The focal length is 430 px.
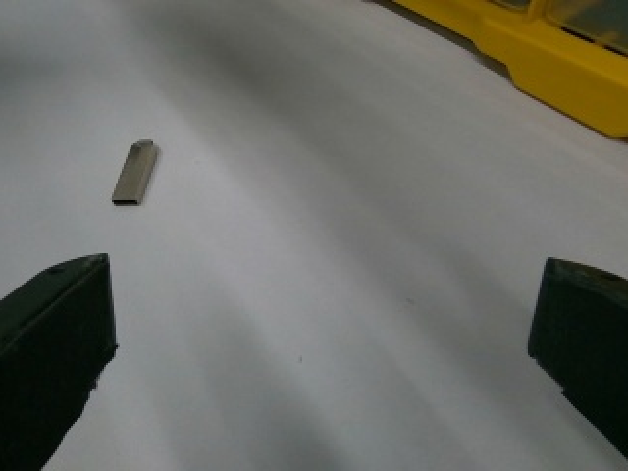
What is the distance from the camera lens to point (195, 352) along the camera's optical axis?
0.145 m

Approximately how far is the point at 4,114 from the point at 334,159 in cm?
19.7

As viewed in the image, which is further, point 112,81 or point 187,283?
point 112,81

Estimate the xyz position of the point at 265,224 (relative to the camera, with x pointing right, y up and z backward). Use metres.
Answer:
(-0.020, 0.004, -0.175)

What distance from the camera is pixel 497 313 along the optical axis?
147mm

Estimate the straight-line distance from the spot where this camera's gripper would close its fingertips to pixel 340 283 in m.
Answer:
0.047

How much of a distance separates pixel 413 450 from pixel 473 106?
0.153 m

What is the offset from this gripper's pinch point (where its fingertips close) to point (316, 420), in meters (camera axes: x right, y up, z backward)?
(0.002, -0.050, -0.018)

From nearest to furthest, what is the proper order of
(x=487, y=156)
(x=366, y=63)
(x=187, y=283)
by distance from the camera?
(x=187, y=283) < (x=487, y=156) < (x=366, y=63)

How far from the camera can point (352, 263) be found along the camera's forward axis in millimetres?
162

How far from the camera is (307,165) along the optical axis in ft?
0.631

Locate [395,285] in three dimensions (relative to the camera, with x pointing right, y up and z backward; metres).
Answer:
(0.029, -0.018, -0.156)

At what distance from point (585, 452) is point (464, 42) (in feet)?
0.646

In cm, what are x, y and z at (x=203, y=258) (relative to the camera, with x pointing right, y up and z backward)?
(-4.4, -0.9, -16.7)

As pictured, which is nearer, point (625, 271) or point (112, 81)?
point (625, 271)

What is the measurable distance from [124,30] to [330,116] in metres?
0.170

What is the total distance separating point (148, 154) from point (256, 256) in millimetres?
81

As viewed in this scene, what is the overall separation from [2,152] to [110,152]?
0.064m

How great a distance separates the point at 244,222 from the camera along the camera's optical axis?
17.7 centimetres

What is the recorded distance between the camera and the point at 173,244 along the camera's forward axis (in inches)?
6.77

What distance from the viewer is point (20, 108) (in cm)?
23.5

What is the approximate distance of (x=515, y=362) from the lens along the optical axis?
138 millimetres

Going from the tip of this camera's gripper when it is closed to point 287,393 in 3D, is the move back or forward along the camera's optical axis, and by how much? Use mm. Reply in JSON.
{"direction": "forward", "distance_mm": 23}

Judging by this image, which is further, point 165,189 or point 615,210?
point 165,189

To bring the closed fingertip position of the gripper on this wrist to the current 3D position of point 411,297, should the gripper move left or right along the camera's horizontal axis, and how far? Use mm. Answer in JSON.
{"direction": "right", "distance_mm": 34}

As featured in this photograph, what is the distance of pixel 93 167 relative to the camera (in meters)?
0.202

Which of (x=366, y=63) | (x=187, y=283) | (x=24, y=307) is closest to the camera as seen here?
(x=24, y=307)
